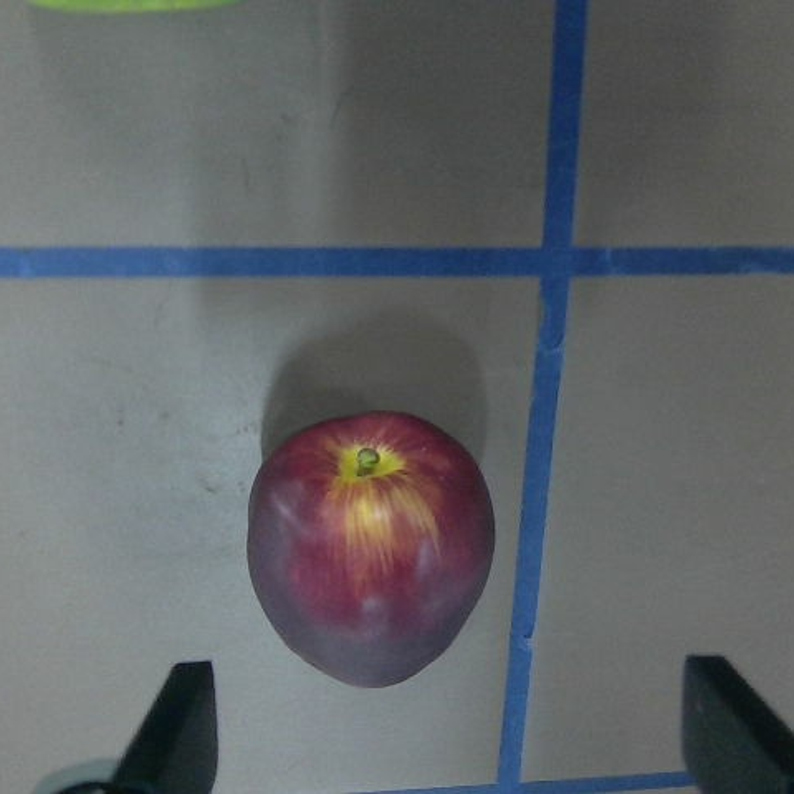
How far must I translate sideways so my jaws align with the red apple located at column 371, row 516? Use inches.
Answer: 0.7 inches to the left.
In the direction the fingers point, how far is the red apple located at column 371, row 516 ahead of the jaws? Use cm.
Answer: 6.2 centimetres.
